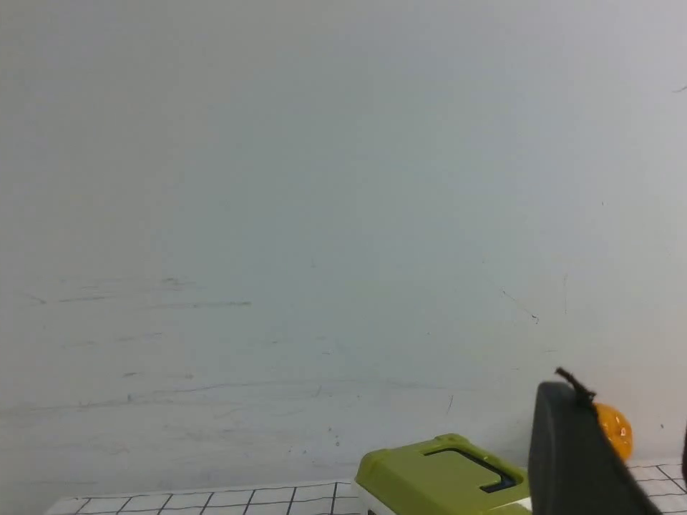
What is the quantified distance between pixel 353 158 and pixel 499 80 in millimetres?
150

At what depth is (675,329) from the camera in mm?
605

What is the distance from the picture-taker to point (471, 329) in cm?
60.8

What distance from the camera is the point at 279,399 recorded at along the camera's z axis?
619mm

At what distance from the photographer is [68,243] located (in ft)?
1.984

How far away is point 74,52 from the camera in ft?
1.921

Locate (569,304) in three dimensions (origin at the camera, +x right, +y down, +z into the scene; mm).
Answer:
(215, 45, 604)

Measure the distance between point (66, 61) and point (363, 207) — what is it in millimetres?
289

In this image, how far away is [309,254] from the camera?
0.602m

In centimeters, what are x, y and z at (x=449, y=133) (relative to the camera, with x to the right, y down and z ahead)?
(9.6, -11.4, 58.7)

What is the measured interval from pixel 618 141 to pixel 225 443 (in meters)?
0.466

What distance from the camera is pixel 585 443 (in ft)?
0.286

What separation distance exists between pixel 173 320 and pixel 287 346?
0.107 metres

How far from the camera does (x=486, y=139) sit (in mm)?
587

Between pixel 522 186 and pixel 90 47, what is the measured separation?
0.404 m

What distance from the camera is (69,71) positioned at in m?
0.588

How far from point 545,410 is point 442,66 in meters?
0.521

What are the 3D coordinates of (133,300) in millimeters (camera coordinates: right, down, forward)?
(-193, 39, 609)
